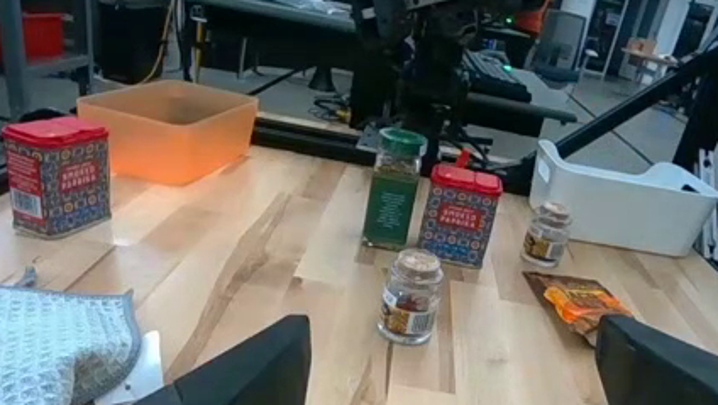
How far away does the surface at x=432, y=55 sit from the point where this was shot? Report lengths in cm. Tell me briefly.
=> The camera is separated from the surface at x=432, y=55 by 67.1 cm.
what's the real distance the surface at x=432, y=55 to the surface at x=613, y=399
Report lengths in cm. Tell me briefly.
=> From the surface at x=432, y=55 to the surface at x=613, y=399 it is 61.7 cm.
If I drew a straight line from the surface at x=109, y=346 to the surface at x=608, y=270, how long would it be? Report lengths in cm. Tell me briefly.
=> The Euclidean distance from the surface at x=109, y=346 to the surface at x=608, y=270 measures 47.3 cm.
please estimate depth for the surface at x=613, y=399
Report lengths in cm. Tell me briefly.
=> The estimated depth of the surface at x=613, y=399 from the camera is 9.3 cm.
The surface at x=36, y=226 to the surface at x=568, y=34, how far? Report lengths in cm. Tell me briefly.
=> Taking depth into account, the surface at x=36, y=226 and the surface at x=568, y=34 are 369.5 cm apart.
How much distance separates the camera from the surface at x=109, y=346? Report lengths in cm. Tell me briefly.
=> Along the camera's viewing axis, the surface at x=109, y=346 is 30.5 cm out.
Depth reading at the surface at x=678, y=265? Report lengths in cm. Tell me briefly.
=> Looking through the camera, the surface at x=678, y=265 is about 59.5 cm away.
